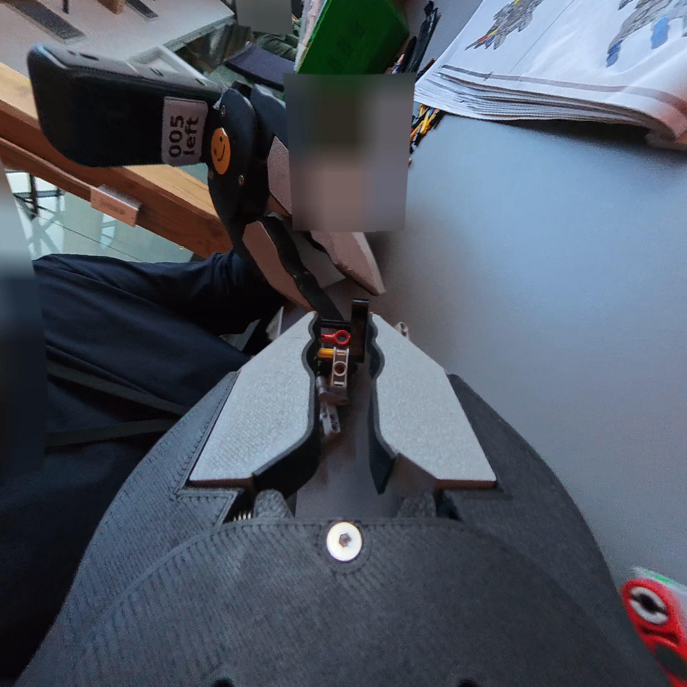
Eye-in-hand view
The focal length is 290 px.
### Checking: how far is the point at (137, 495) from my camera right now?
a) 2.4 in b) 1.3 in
a

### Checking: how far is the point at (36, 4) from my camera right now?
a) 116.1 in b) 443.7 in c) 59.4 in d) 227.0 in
a

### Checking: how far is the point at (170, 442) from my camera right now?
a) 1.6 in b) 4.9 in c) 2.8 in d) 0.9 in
c

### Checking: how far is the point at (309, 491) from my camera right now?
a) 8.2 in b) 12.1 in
a

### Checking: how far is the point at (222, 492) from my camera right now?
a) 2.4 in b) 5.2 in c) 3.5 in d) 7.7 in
a

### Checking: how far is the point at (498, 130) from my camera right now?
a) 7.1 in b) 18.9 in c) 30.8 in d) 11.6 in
a

